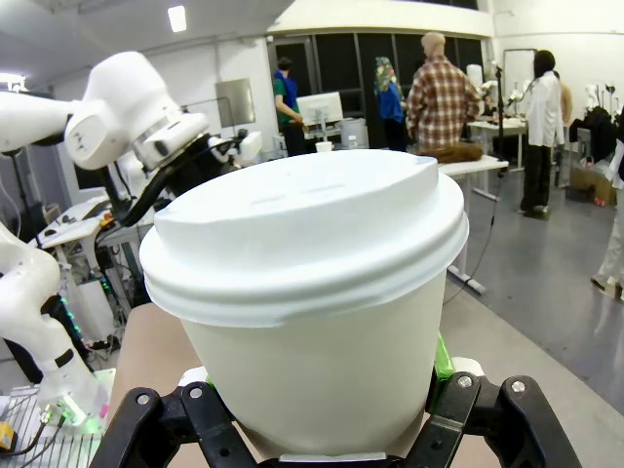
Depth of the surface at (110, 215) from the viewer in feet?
7.1

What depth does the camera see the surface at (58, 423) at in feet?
2.0

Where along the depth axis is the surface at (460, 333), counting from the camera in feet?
6.0

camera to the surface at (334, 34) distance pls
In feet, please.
19.4

